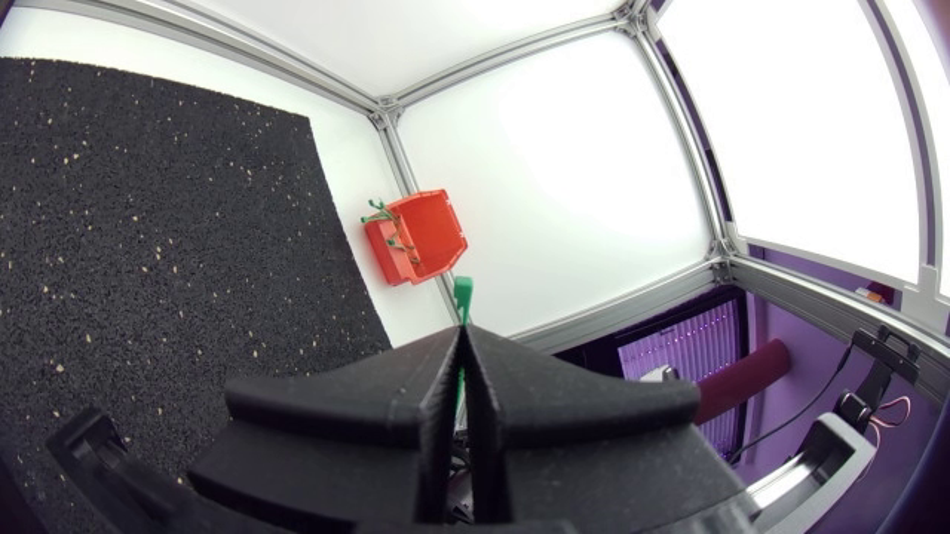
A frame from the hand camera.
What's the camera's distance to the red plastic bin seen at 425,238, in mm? I'd estimate 773 mm.
